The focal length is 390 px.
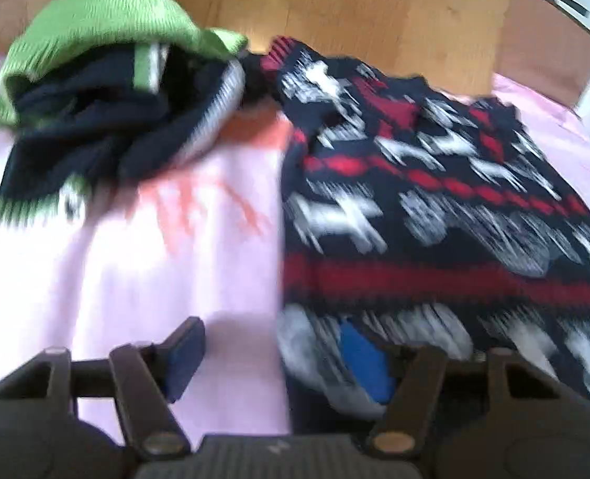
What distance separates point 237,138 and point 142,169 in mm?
83

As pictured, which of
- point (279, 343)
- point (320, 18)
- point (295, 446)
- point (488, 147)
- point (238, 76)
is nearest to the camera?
point (295, 446)

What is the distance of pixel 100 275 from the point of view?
0.561 ft

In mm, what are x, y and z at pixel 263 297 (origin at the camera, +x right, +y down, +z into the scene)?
(-15, 28, 186)

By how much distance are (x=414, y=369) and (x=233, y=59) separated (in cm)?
24.0

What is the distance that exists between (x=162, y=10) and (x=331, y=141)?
0.500ft

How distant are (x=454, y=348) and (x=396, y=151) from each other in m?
0.165

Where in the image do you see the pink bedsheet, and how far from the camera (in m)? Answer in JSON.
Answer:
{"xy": [60, 272], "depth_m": 0.163}

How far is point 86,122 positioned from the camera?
19.2 centimetres

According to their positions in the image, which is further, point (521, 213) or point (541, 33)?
point (541, 33)

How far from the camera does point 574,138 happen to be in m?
0.561

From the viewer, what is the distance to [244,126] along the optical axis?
282mm

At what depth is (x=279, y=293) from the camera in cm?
18.9

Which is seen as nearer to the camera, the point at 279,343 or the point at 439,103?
the point at 279,343

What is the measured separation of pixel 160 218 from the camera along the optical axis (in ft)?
0.666

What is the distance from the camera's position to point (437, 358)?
9.2cm

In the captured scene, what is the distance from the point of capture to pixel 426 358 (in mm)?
92

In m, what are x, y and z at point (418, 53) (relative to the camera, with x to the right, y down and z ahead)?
(0.183, -0.273, 0.511)
